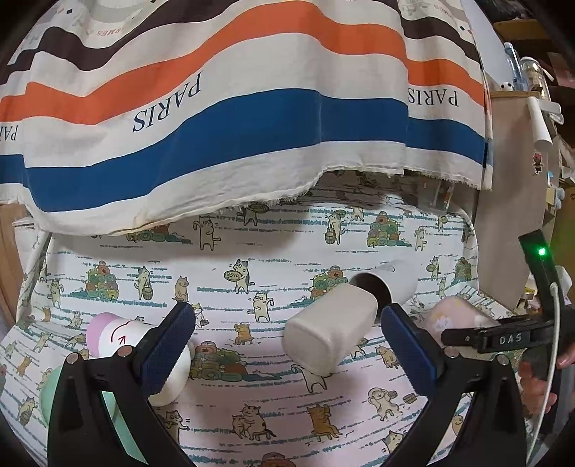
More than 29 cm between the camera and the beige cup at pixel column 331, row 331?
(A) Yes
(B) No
B
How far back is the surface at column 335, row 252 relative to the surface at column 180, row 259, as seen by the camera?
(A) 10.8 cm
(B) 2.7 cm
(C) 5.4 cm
C
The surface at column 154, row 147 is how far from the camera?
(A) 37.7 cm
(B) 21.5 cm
B
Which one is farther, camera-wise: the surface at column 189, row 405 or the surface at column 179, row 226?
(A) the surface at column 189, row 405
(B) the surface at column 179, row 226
B
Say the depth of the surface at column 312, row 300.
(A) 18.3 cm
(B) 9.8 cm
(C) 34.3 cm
C
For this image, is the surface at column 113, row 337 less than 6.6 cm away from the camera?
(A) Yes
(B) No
B
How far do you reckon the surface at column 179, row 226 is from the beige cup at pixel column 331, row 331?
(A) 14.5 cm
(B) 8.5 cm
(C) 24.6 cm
C
